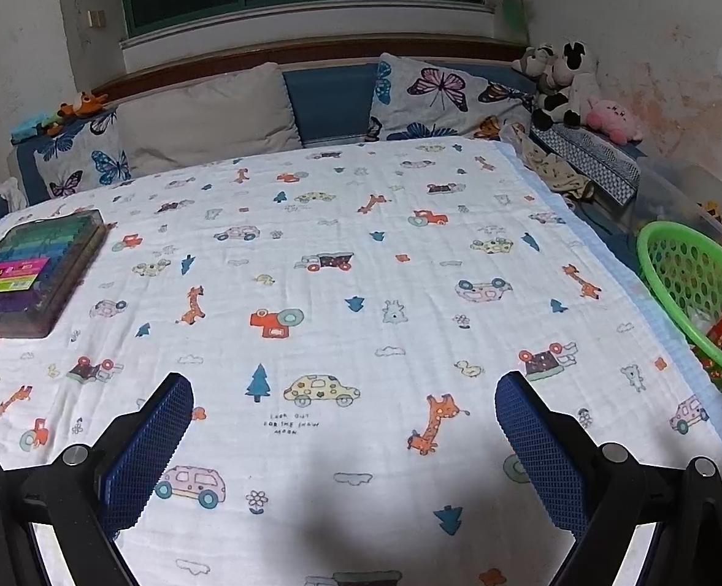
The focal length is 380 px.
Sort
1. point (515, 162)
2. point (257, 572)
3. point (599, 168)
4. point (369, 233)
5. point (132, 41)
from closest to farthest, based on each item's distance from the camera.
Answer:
point (257, 572) → point (369, 233) → point (515, 162) → point (599, 168) → point (132, 41)

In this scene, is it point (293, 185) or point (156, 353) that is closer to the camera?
point (156, 353)

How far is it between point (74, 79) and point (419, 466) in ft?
5.779

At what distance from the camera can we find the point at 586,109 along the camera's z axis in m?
1.041

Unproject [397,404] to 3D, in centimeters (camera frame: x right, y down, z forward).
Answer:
(2.5, 7.5, 24.6)

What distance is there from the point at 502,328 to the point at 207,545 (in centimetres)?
26.4

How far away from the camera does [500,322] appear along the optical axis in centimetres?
29.7

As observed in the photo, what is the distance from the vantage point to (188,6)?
57.05 inches

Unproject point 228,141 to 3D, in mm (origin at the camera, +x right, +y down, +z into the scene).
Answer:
(-413, -471, 1064)

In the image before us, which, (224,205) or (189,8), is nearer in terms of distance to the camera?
(224,205)

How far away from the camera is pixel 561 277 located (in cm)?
33.6

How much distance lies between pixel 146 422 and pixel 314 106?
1309 millimetres

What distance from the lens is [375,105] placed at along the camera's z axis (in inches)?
46.16

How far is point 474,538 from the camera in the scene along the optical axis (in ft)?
0.568

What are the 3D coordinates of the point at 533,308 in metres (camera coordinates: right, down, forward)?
(0.152, 0.015, 0.308)

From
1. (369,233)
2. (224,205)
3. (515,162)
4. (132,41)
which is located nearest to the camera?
(369,233)

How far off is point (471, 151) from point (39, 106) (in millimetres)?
1721

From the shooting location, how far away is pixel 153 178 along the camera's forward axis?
1.850 ft

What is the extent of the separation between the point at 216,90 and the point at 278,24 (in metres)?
0.876

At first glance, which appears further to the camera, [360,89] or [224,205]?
[360,89]

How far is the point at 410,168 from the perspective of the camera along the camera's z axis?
1.745 feet

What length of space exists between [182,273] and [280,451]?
0.760ft

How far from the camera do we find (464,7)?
1580mm
